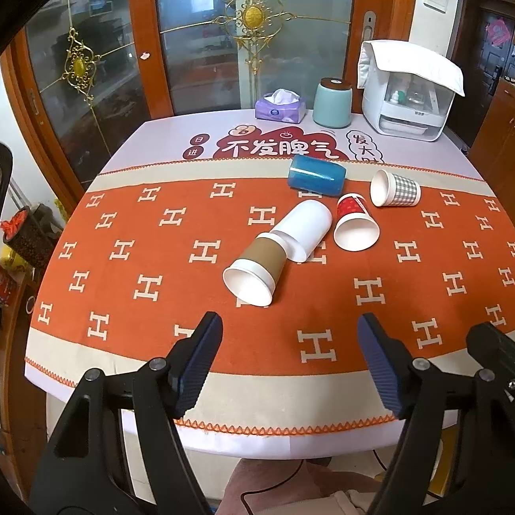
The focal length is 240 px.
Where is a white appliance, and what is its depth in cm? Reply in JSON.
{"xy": [410, 84], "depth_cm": 53.2}
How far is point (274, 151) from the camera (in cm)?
57.2
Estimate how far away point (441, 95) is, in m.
0.53
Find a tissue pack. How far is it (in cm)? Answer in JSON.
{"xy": [282, 106], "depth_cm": 63.8}
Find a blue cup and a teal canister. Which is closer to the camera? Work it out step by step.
Blue cup: pixel (317, 176), depth ≈ 44.4 cm
Teal canister: pixel (333, 97), depth ≈ 57.9 cm
Comparison: 44.4 < 57.9
Answer: blue cup
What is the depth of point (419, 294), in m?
0.36
